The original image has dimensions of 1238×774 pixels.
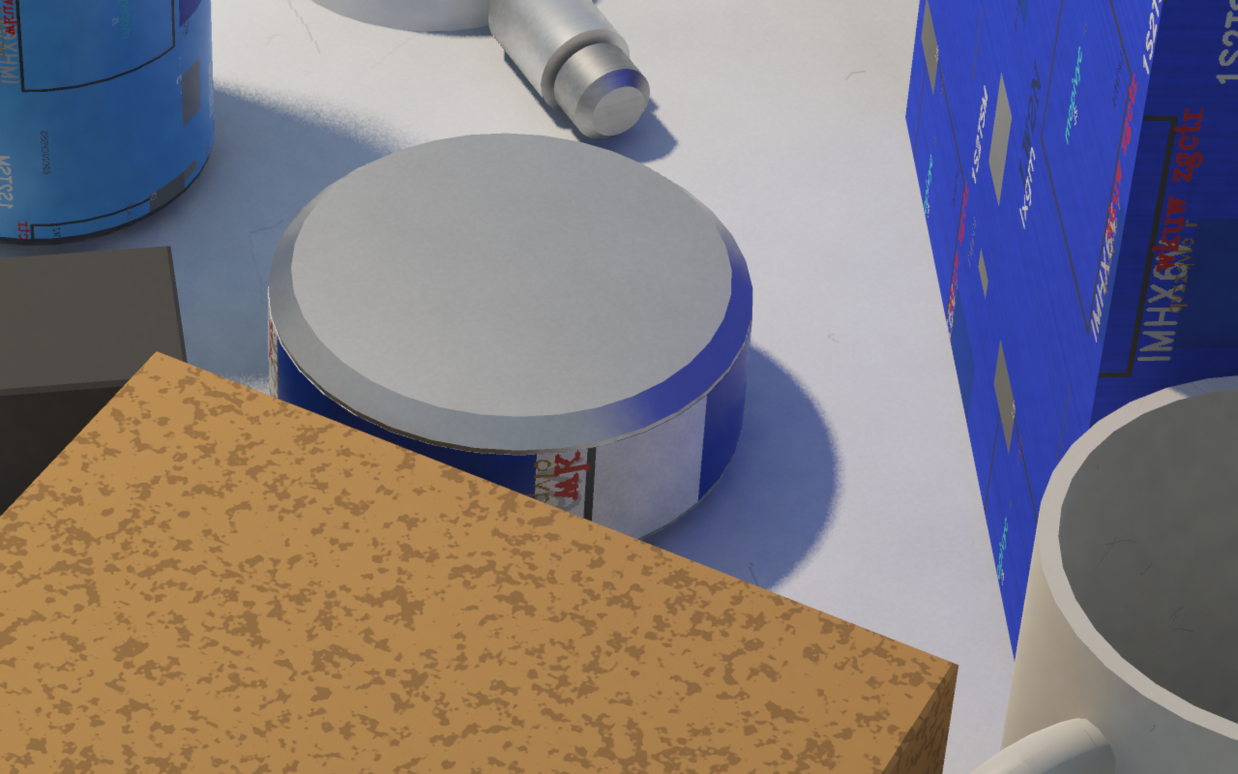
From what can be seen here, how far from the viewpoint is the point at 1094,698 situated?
0.551 metres

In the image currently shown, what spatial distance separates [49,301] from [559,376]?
91mm

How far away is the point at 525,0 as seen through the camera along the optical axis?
77.5cm

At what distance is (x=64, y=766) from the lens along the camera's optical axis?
0.588 metres

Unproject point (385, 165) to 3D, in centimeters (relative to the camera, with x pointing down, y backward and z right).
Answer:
(-4.0, -70.7, -4.2)

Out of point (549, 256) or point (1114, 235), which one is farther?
point (549, 256)

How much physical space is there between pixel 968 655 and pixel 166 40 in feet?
0.610

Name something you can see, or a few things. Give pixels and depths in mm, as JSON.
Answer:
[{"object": "plug", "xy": [573, 61], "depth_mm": 764}]

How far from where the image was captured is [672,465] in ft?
2.215

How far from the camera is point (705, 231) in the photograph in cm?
69.7

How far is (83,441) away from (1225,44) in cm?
20.1

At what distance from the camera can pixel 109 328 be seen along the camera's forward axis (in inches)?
26.66

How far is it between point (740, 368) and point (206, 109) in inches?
5.01

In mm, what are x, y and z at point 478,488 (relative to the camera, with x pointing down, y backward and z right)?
(16, -638, -23)

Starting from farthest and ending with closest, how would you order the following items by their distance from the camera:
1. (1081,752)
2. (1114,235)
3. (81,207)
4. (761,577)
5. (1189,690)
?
(81,207)
(761,577)
(1189,690)
(1114,235)
(1081,752)

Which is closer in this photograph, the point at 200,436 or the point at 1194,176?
the point at 1194,176

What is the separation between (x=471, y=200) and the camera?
70.1cm

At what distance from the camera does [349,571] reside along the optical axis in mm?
623
